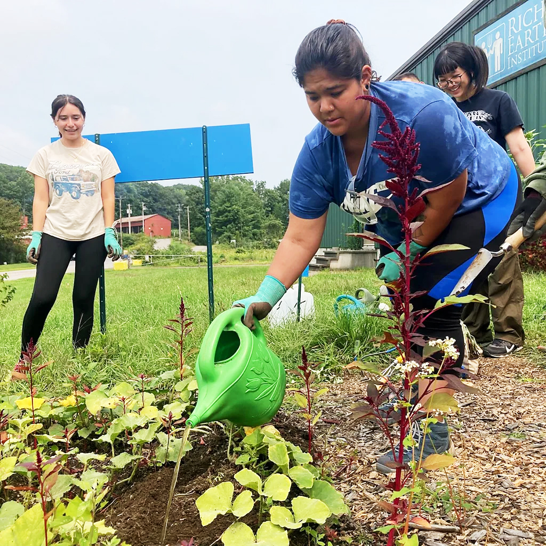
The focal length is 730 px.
Who's closer to the camera, point [194, 141] or the green watering can?
=> green watering can
Tell me if point [440, 265] is farther away than the person in black t-shirt.
=> no
Can you tell how far the white plastic jug is from the camera in m? Just the number.
=> 4.01
distance camera the gray sneaker located at [414, 451]
Measure in m. Just the number.
=> 2.06
Please tell me the depth of the blue garden glove located at [262, 300] as seen from the camera. Measure in m. Just the number.
=> 2.11
What's the camera depth reading for point [472, 276] in m? Just the number.
=> 2.14
Range to point [226, 399] in m? Just the number.
=> 1.81
